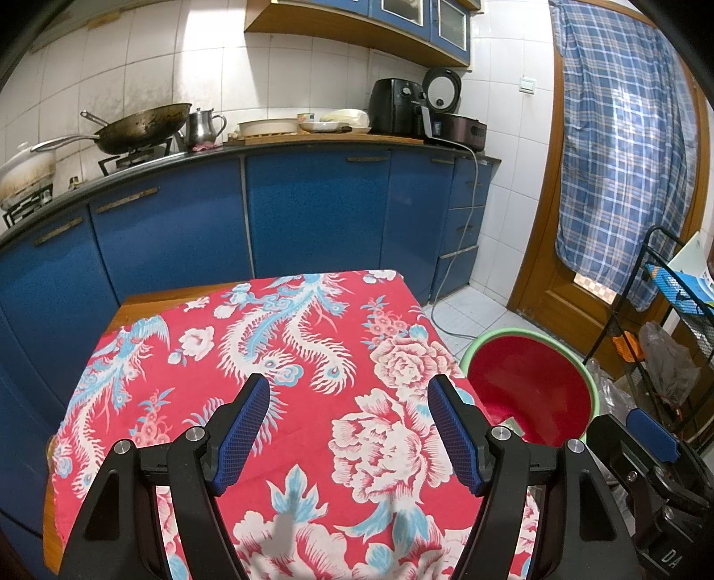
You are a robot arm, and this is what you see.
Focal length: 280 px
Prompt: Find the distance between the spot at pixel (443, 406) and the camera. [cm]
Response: 9.5

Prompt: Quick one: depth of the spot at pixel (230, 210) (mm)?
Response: 591

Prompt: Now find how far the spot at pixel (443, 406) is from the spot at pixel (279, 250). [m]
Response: 0.706

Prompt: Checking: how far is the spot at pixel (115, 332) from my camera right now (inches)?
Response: 14.0

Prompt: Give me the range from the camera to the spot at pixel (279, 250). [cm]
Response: 73.4

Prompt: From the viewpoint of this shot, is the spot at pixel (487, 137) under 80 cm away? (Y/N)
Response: N

